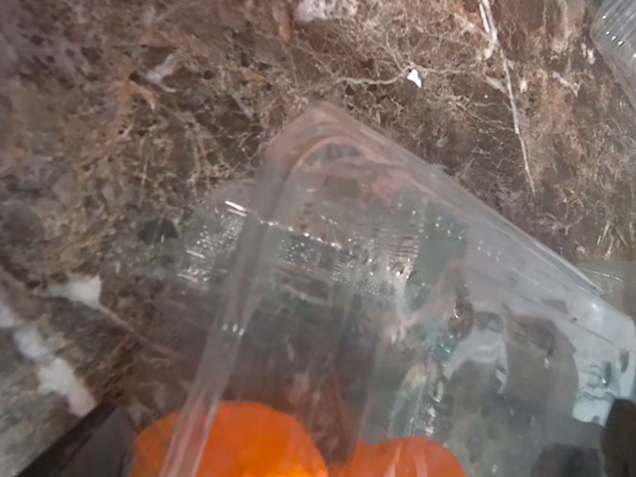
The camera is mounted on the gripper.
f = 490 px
the surface at <274, 173> z-depth:
158 mm.
estimated depth of the surface at <63, 467>:
86 mm.
depth reading for the surface at <295, 288>:
163 mm.
the surface at <1, 254> / the surface at <63, 467> distance:
51 mm.
the surface at <1, 254> range from camera:
115 mm.
estimated 3D distance, the surface at <295, 288> to the surface at <71, 157>:
75 mm.
depth at the surface at <71, 157>:
120 mm.
estimated depth of the surface at <70, 418>:
131 mm.
